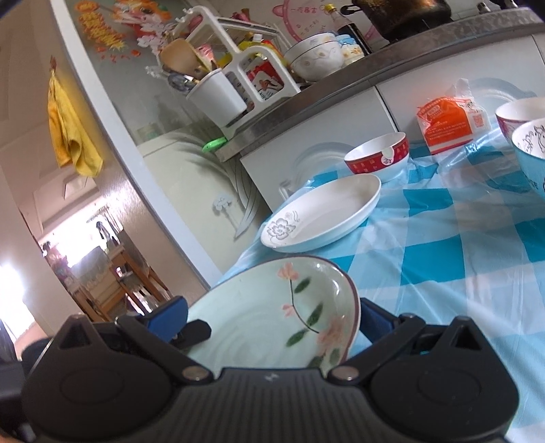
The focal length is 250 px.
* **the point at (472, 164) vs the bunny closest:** not visible
* **orange packet in view:** yes
* **the blue-and-white checked plastic cloth at (443, 259) z distance from camera:** 154 millimeters
* **red-banded bowl pixel:** (378, 160)
* **depth of the white plate at (327, 208):** 344 millimeters
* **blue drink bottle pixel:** not in view
